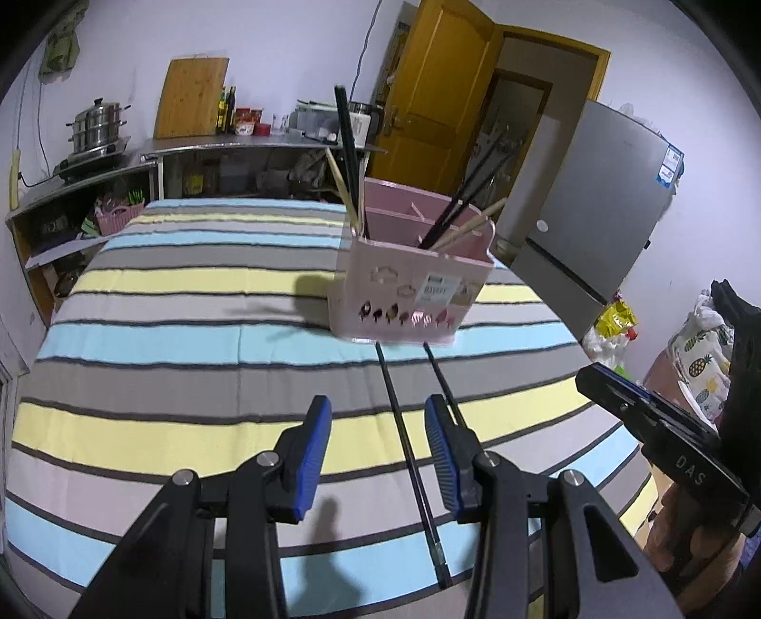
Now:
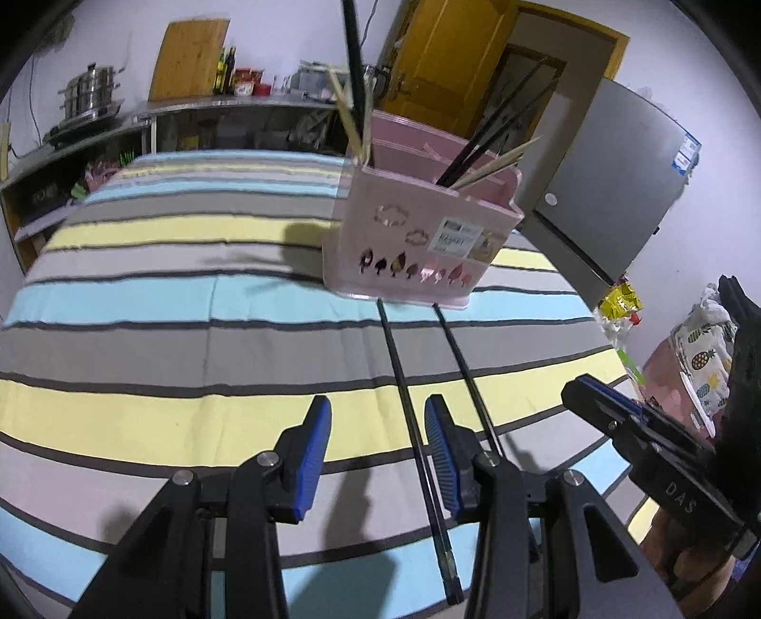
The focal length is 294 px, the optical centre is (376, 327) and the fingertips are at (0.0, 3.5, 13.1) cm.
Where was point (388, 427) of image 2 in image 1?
[385, 446]
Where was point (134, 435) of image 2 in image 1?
[179, 456]
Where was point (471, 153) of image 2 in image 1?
[453, 210]
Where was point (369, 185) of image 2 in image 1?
[365, 253]
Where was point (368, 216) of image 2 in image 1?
[366, 277]
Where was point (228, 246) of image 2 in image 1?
[247, 297]
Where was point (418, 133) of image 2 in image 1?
[406, 194]
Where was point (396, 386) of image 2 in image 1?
[392, 413]
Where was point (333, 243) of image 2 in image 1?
[337, 295]
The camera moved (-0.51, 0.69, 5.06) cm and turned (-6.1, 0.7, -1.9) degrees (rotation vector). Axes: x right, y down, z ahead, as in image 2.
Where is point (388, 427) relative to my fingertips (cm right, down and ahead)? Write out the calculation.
Match in image 1: (385, 446)
Lens distortion: too large to triangulate
Depth by eye ≈ 17.8 cm
Right of the camera ≈ 0.8 cm
Down from the camera ≈ 6.3 cm
From the fingertips = (right, down, depth) - fingertips = (0.8, 6.3, 17.8) - (0.0, 3.5, 13.1) = (0.8, 2.8, 4.7) cm
If I closed now, would that point be between the fingertips? no
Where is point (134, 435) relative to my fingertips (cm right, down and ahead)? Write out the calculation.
Match in image 1: (179, 456)
Lens distortion: too large to triangulate
Depth by eye ≈ 11.9 cm
Right of the camera ≈ -14.2 cm
Down from the camera ≈ 6.4 cm
From the fingertips = (right, down, depth) - fingertips = (-14.2, 6.4, 11.9) - (0.0, 3.5, 13.1) = (-14.2, 2.9, -1.2) cm
If I closed now, would that point be between the fingertips? no
